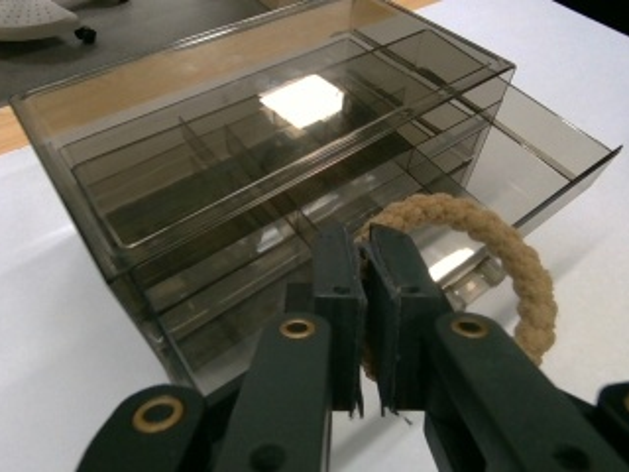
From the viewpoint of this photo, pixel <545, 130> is 0.233 metres away.
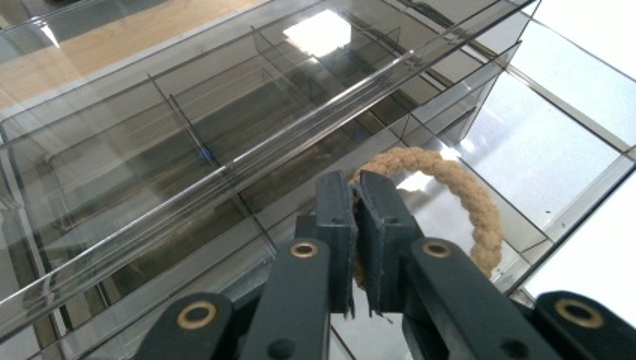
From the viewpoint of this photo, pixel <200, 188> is 0.096 metres away.
